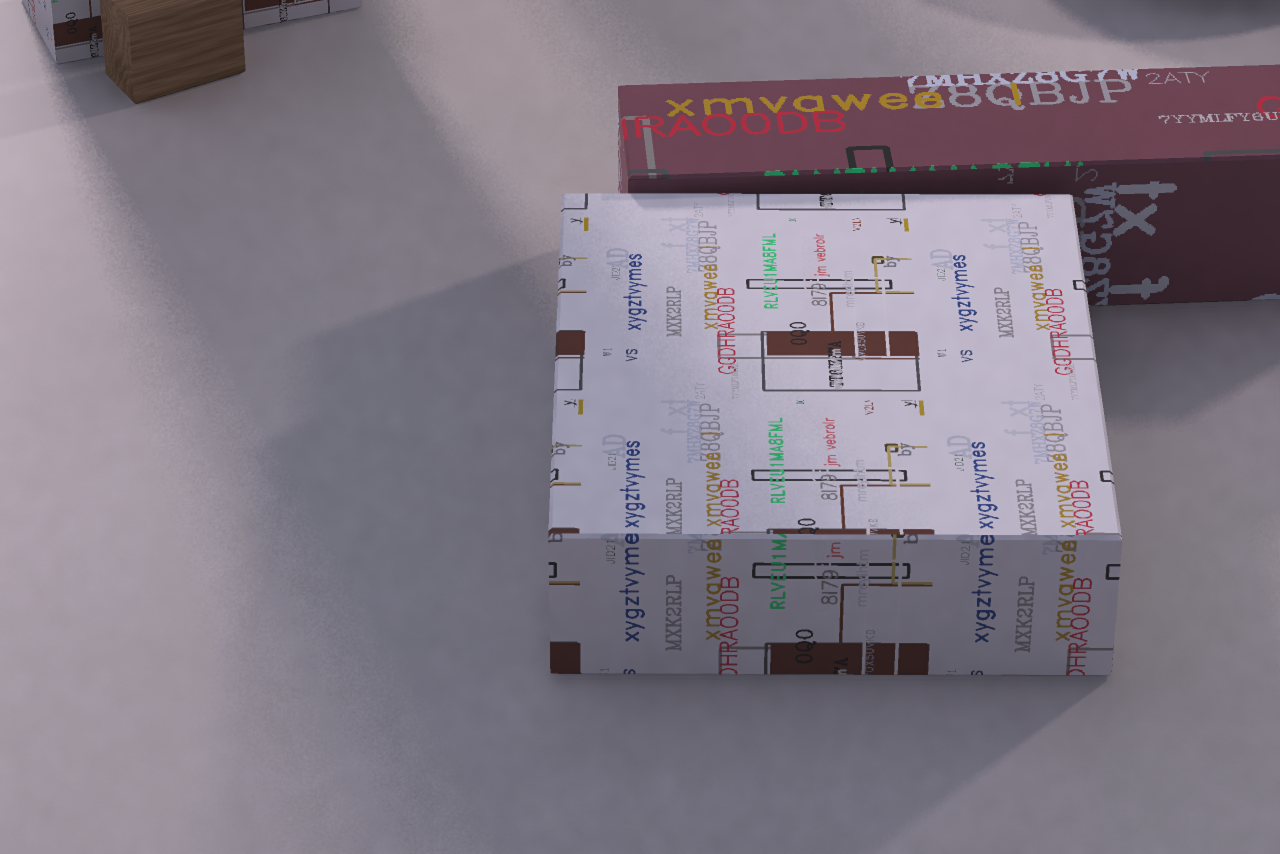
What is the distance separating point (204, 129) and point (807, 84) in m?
0.174

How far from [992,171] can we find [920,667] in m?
0.156

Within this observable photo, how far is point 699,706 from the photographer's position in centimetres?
95.4

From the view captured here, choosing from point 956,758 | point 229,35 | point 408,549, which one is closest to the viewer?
point 956,758

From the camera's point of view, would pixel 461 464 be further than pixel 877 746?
Yes

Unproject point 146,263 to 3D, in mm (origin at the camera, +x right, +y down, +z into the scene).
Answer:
(-127, -42, 1103)

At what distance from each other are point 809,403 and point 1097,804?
0.392ft

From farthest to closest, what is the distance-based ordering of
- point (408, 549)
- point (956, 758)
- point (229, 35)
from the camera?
point (229, 35) → point (408, 549) → point (956, 758)

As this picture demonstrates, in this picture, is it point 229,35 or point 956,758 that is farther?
point 229,35

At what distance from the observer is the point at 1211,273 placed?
1.082 m

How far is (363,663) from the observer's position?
96.7cm

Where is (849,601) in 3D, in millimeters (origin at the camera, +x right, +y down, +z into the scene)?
(47, 39, 951)

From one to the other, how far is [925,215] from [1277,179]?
3.60 inches

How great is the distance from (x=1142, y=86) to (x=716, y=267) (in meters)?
0.135

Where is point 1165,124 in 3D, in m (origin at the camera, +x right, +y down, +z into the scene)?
(0.132, -0.076, 1.075)

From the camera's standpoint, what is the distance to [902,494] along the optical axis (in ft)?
3.127

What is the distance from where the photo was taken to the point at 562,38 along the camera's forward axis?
3.928ft

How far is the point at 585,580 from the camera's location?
0.948m

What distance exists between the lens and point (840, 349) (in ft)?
3.281

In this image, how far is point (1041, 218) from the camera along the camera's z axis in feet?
3.434

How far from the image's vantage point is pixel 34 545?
3.292ft

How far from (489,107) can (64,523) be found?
213 mm
